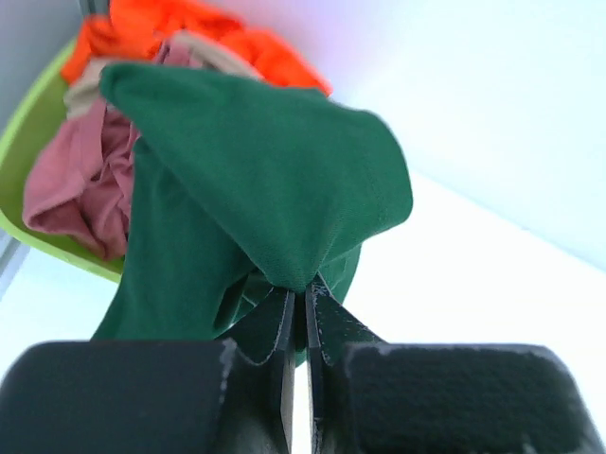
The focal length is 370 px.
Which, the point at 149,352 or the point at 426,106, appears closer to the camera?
the point at 149,352

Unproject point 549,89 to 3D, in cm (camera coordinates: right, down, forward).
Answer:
(25.7, -14.7, 37.7)

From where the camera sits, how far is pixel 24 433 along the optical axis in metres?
0.030

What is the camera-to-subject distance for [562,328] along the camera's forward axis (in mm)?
679

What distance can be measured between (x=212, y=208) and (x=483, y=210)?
63.2 cm

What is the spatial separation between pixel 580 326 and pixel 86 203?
0.844 metres

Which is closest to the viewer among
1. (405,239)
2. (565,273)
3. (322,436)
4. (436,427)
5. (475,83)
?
(436,427)

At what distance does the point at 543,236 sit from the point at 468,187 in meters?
0.212

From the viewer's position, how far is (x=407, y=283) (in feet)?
1.884

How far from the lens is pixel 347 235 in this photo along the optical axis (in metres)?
0.144

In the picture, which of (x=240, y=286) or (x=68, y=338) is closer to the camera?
(x=240, y=286)

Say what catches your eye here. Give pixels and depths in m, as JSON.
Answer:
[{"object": "dark green t-shirt", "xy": [255, 179], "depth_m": 0.136}, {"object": "lime-green tub", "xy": [28, 141], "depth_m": 0.366}]

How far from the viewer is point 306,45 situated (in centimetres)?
41.9

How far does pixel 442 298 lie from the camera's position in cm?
59.3

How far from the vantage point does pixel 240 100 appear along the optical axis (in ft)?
0.487

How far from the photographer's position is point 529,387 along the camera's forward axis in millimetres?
32

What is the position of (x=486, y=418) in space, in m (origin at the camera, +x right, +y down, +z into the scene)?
(0.015, 0.015, 0.030)

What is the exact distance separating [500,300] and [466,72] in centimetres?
41.7
